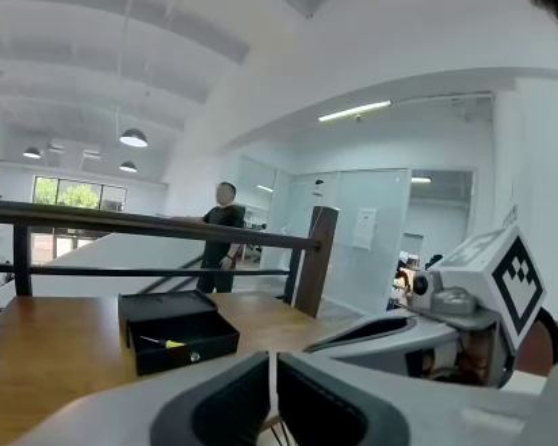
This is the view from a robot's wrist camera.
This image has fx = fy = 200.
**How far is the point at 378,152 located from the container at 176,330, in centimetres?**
Roughly 349.4 centimetres in a straight line.

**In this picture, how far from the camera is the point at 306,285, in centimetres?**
Somewhere near 151.1 centimetres.

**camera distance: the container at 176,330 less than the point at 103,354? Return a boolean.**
False

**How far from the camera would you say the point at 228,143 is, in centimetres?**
281.4 centimetres from the camera.

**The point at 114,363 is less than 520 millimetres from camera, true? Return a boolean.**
True

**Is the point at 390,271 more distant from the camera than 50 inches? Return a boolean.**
True

